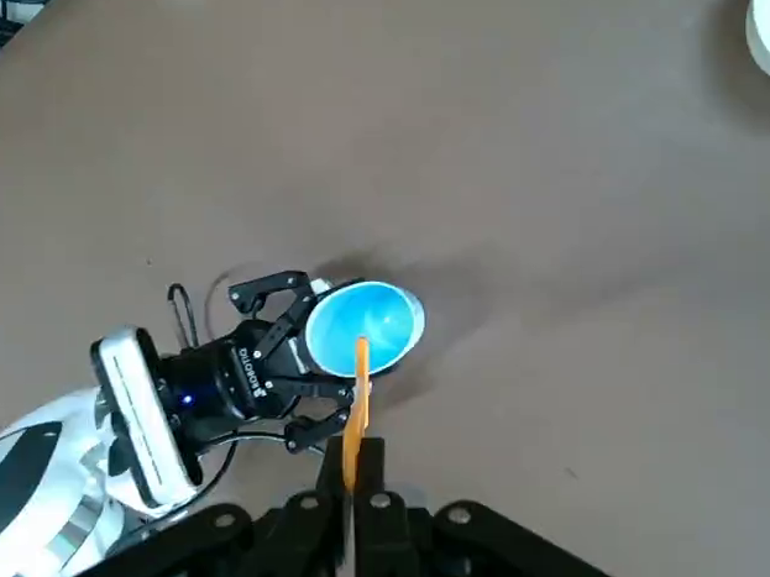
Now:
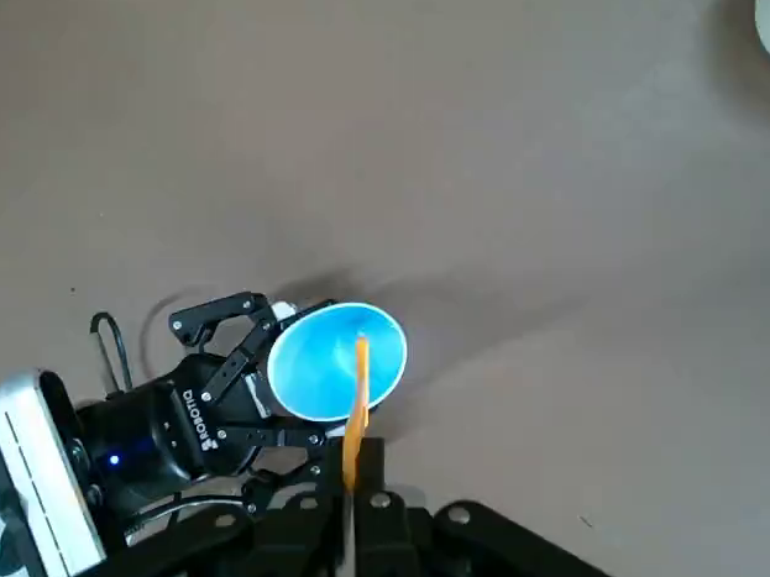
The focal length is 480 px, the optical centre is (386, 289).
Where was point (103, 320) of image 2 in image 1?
[176, 290]
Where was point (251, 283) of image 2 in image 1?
[295, 259]
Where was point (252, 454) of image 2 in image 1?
[293, 401]
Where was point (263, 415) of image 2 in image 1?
[302, 371]
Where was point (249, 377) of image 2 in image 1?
[291, 340]
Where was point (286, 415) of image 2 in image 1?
[320, 372]
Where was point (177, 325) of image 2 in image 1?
[235, 296]
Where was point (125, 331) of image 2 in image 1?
[193, 299]
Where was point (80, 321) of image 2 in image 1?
[158, 289]
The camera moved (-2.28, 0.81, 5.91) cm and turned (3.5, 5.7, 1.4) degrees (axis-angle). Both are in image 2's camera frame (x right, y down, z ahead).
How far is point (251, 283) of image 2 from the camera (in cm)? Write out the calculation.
In image 1: (295, 259)
Lens distortion: small
Without the rotation = (295, 259) rotated by (-3.5, -5.7, -1.4) degrees = (244, 291)
Shift in y = 291 - 283 = 8 px, too small to triangulate
Depth by eye ≈ 38.3 cm
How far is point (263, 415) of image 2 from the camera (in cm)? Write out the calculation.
In image 1: (302, 371)
Lens distortion: small
Without the rotation = (302, 371) rotated by (-3.5, -5.7, -1.4) degrees = (253, 407)
Shift in x = 253 - 263 = -10 px
Pixels from centre = 253 - 386 = -133 px
Depth = (focal length × move right - pixels from centre × move ahead) / shift = (480 × (-2.28) - (-133) × 5.91) / (-10) = (-1094.4 - (-786.03)) / (-10) = -308.37 / (-10) = 30.8 cm
